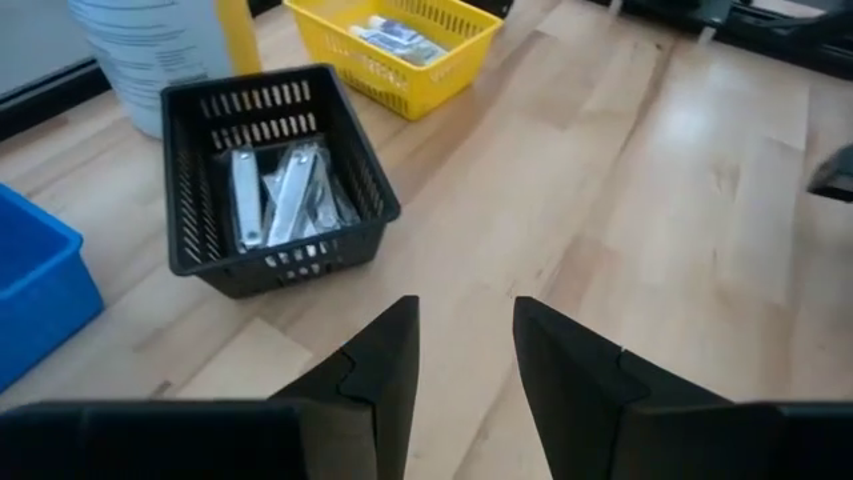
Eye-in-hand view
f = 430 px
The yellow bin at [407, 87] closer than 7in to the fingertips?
no

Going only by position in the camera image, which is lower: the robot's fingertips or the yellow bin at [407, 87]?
In the camera image, the robot's fingertips appear lower than the yellow bin at [407, 87].

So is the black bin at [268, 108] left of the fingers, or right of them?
The answer is left.

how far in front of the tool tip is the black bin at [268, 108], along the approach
Approx. 22.4cm.

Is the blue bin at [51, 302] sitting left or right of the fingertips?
The blue bin at [51, 302]? left.

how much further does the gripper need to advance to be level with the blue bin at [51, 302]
8.6cm forward.

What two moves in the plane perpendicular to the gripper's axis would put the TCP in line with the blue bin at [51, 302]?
Shift 19.3cm left and 4.1cm down.

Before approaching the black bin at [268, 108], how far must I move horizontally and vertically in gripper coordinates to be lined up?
Go 12.6cm left and 4.1cm up.

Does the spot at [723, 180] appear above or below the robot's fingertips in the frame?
In the frame, the spot at [723, 180] is above the robot's fingertips.

